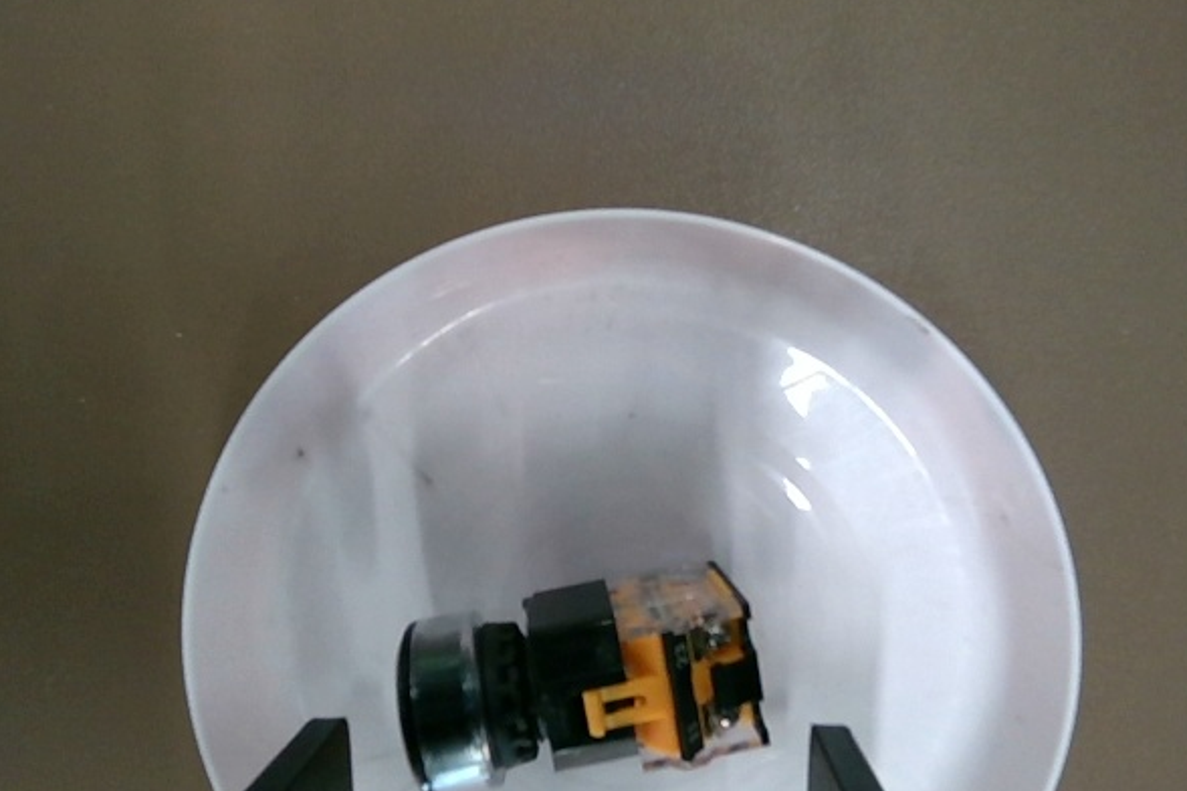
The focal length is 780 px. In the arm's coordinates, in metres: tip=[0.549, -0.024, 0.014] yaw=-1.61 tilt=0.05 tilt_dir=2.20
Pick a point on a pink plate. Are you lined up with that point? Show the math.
Pink plate: pixel (594, 376)
Where the gripper would land: (587, 743)
Error right in the picture ≈ 0.001 m
Error up in the picture ≈ 0.076 m
Picture right, in the arm's axes = (cos(yaw), sin(yaw)) = (cos(-1.61), sin(-1.61)) = (-0.039, -0.999)
Picture up, in the arm's axes = (-sin(yaw), cos(yaw)) = (0.999, -0.039)
Move = error right · picture right + error up · picture up = 0.001 · (-0.039, -0.999) + 0.076 · (0.999, -0.039) = (0.076, -0.004) m
Target = tip + move = (0.549, -0.024) + (0.076, -0.004) = (0.625, -0.028) m
Length of the move = √(0.076² + (-0.004)²) = 0.076 m
Lined up (within 0.02 m)? 0.076 ≥ 0.02, so no
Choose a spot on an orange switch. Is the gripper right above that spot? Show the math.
Orange switch: pixel (630, 687)
Where the gripper would land: (587, 743)
Error right in the picture ≈ 0.009 m
Error up in the picture ≈ 0.019 m
Picture right, in the arm's axes = (cos(yaw), sin(yaw)) = (cos(-1.61), sin(-1.61)) = (-0.039, -0.999)
Picture up, in the arm's axes = (-sin(yaw), cos(yaw)) = (0.999, -0.039)
Move = error right · picture right + error up · picture up = 0.009 · (-0.039, -0.999) + 0.019 · (0.999, -0.039) = (0.019, -0.010) m
Target = tip + move = (0.549, -0.024) + (0.019, -0.010) = (0.568, -0.034) m
Length of the move = √(0.019² + (-0.010)²) = 0.021 m
Lined up (within 0.02 m)? 0.021 ≥ 0.02, so no
